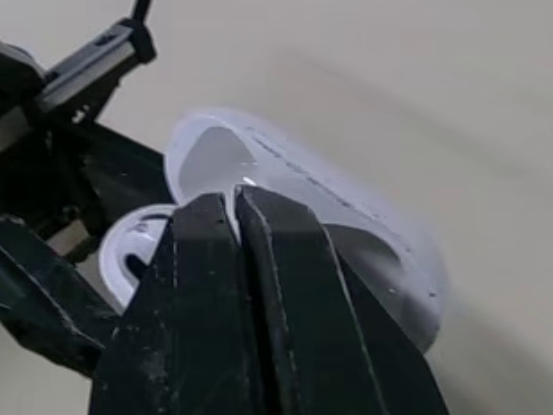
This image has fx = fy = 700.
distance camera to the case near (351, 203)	3.9 inches.
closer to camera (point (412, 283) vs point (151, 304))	Point (151, 304).
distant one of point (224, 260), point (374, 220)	Point (374, 220).
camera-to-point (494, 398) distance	7.6 inches.
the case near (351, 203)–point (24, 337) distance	2.7 inches.
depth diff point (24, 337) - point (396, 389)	2.4 inches.
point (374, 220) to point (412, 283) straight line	0.4 inches.
